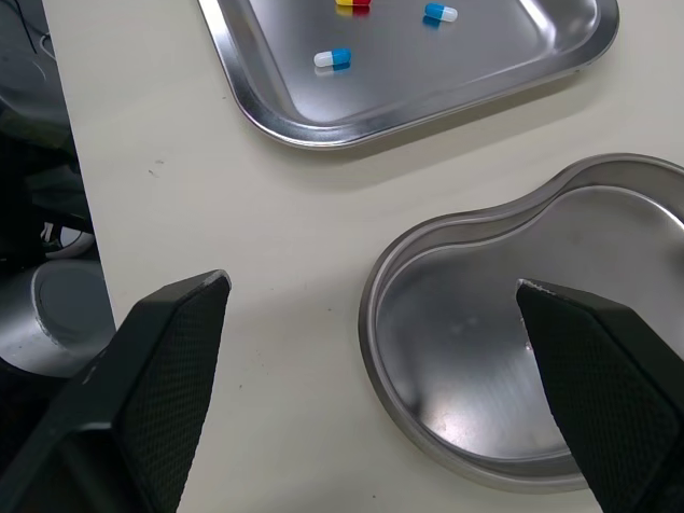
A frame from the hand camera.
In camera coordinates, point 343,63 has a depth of 23 centimeters.
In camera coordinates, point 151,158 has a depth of 22 centimeters.
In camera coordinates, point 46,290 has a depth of 30 centimeters.
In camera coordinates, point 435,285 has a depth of 19 centimeters.
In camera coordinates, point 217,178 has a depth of 21 centimeters.
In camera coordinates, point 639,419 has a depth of 6 centimeters.
